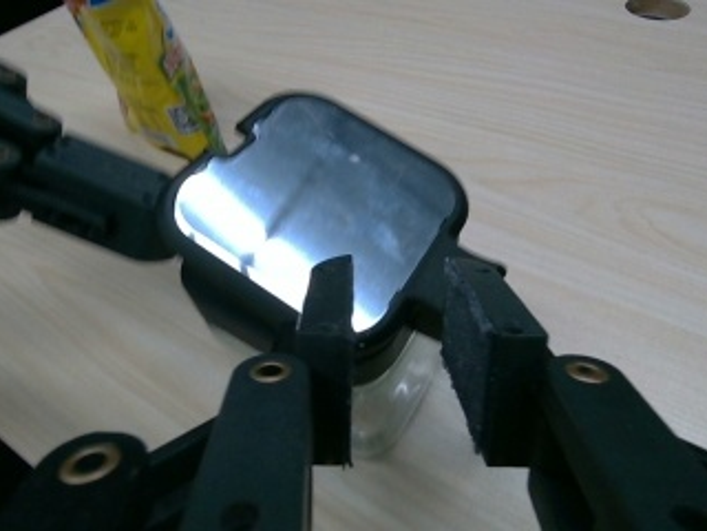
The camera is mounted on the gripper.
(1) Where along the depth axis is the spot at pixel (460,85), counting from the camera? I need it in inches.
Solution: 13.7
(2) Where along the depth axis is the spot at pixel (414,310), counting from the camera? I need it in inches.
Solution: 4.4
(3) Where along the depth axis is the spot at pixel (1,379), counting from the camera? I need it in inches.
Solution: 8.8
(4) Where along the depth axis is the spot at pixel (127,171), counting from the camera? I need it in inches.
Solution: 5.5
